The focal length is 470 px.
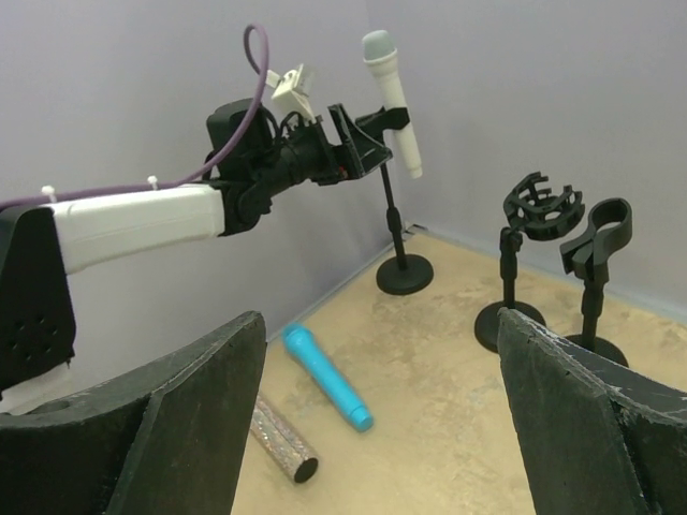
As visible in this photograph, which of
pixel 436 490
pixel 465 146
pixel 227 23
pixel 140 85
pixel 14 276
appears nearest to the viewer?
pixel 14 276

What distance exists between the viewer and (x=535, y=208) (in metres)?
0.588

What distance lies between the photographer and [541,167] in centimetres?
72.6

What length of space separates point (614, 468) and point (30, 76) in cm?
67.9

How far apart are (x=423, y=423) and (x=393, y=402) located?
0.188 feet

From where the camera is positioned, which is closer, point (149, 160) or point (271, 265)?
point (149, 160)

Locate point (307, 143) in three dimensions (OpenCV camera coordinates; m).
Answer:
(-0.045, -0.147, 0.609)

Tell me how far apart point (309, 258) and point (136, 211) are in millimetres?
496

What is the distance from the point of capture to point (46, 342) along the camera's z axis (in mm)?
361

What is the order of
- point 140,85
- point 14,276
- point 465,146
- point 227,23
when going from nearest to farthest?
point 14,276 < point 140,85 < point 227,23 < point 465,146

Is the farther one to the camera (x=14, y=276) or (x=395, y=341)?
(x=395, y=341)

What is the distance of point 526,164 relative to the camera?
0.744 m

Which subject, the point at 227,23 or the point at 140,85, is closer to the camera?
the point at 140,85

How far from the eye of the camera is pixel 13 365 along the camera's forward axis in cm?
34.4

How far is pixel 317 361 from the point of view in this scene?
0.716 metres

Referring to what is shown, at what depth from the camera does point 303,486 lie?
23.35 inches

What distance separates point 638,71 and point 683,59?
50 mm

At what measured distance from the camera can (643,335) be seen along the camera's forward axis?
64.2cm

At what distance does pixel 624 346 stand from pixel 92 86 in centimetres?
79.1

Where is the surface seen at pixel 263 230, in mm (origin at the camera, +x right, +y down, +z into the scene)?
(-137, -47, 825)

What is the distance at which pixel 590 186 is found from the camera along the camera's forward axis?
67.7cm

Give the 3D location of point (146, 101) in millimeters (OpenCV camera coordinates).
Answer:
(-262, -209, 647)

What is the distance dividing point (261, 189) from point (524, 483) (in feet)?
1.510
